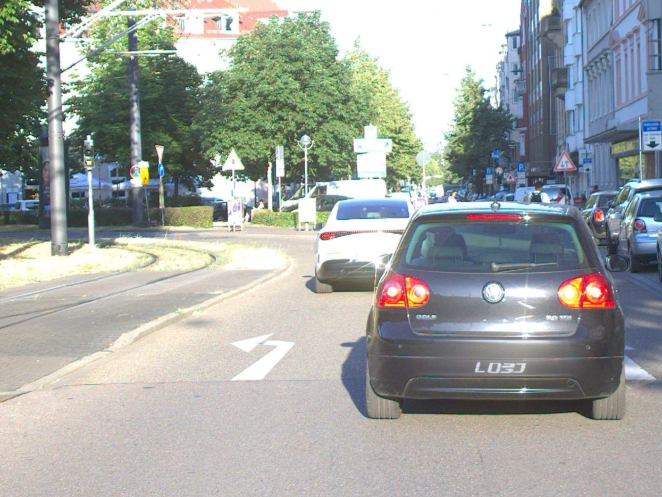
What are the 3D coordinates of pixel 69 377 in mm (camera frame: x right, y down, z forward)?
(-2277, 1109, 15934)

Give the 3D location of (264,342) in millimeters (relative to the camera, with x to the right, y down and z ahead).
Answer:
(-706, 981, 19243)

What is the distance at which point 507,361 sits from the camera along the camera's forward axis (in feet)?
36.8

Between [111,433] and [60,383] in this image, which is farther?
[60,383]

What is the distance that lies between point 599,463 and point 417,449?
123cm

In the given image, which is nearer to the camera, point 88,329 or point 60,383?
point 60,383

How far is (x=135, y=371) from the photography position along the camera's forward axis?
1629cm

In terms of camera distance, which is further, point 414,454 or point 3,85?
point 3,85

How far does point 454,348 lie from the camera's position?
37.1 feet

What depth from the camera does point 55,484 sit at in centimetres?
998

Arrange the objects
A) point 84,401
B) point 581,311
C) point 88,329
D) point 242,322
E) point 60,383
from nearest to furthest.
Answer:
point 581,311
point 84,401
point 60,383
point 88,329
point 242,322

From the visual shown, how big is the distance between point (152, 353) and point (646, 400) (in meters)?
6.10

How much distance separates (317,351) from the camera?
58.7 feet

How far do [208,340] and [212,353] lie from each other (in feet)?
5.12

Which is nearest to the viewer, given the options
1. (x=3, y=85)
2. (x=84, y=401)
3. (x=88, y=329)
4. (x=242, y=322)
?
(x=84, y=401)

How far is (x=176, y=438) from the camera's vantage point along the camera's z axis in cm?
1164

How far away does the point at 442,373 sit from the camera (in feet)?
36.8

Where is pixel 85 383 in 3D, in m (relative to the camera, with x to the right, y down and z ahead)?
(-2.08, 1.14, 15.49)

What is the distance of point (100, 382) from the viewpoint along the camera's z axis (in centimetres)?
1540

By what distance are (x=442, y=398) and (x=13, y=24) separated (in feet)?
91.8

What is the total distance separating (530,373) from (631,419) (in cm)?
77

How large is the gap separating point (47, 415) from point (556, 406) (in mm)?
3905

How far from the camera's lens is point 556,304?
1121 cm
